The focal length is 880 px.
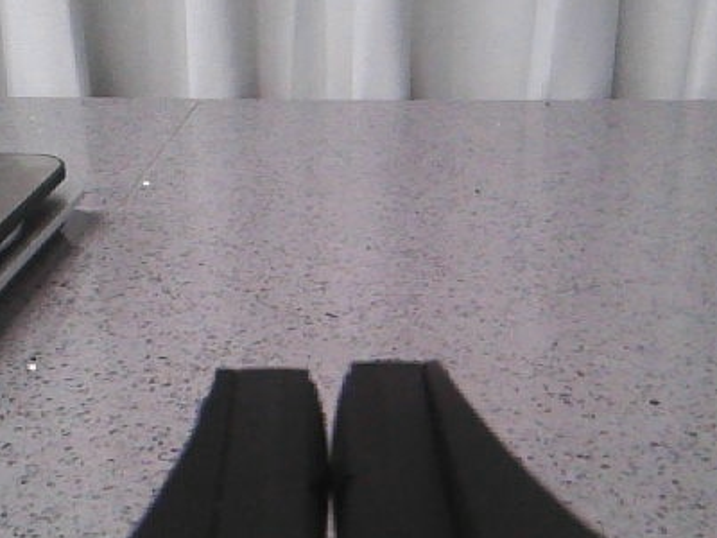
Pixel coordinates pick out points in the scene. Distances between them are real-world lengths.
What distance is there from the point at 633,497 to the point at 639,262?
0.179 m

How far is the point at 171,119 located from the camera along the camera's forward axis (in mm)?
654

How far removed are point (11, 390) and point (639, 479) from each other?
0.224 metres

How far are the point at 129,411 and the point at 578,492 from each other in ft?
0.511

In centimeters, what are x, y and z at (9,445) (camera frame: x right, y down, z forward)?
(-11.9, 6.0, 30.2)

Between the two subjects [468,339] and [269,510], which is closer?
[269,510]

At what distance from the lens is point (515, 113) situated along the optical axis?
0.682 metres

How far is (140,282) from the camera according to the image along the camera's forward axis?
0.411 metres

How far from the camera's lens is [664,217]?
1.635 ft

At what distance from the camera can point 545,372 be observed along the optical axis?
35.6 centimetres

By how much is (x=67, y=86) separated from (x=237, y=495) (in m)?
0.704

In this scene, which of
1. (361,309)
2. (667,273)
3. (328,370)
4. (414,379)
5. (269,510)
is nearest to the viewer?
(269,510)

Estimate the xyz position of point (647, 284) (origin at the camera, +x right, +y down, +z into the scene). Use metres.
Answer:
(0.135, 0.006, 0.427)

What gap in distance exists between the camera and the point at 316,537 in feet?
0.258

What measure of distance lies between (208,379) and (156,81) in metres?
0.461

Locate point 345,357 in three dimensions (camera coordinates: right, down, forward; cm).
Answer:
(-0.6, 3.5, 35.9)

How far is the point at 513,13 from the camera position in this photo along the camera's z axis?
2.321 feet

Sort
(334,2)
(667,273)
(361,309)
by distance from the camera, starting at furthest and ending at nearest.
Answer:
1. (334,2)
2. (667,273)
3. (361,309)

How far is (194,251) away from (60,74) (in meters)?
0.358

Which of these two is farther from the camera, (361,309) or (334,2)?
(334,2)

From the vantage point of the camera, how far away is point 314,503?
0.083 m

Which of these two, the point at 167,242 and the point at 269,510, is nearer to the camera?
the point at 269,510

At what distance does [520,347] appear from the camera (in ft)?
1.219
